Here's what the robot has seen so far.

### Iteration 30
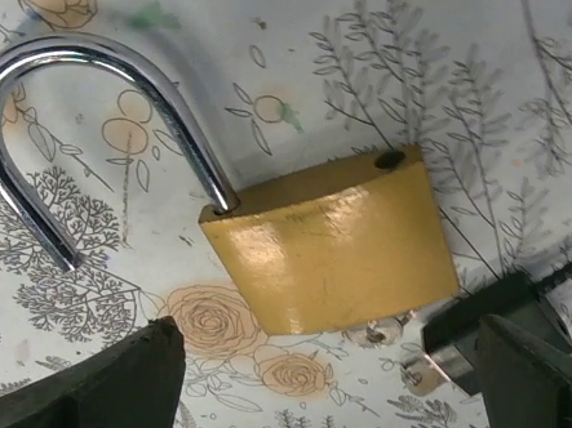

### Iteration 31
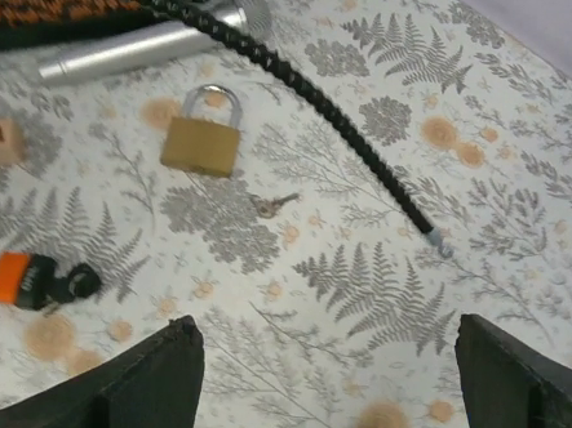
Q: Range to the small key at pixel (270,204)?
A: Close to 54.3 centimetres.
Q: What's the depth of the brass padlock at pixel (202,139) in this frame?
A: Roughly 54.9 centimetres from the viewpoint.
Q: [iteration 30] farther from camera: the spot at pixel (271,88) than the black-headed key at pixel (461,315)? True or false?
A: False
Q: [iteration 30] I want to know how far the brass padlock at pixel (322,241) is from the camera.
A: Roughly 15.6 centimetres.
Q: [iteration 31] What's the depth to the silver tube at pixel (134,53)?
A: Looks like 57.3 centimetres.
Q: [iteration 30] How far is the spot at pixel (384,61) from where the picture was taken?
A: Estimated at 14.4 centimetres.
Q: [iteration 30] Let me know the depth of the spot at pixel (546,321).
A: 17.1 centimetres.
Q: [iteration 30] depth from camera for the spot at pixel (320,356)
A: Roughly 21.3 centimetres.
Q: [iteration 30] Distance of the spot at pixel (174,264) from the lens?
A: I'd estimate 19.0 centimetres.
